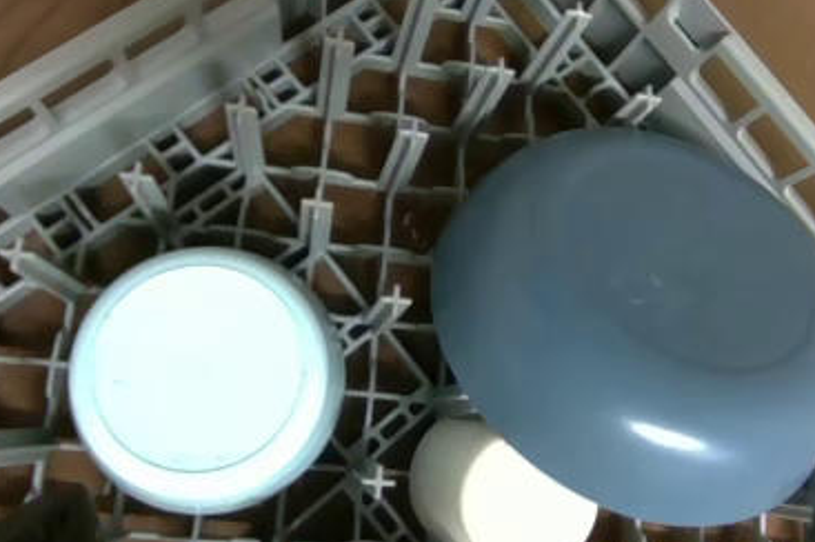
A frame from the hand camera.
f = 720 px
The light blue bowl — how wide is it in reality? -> Somewhere near 0.102 m.
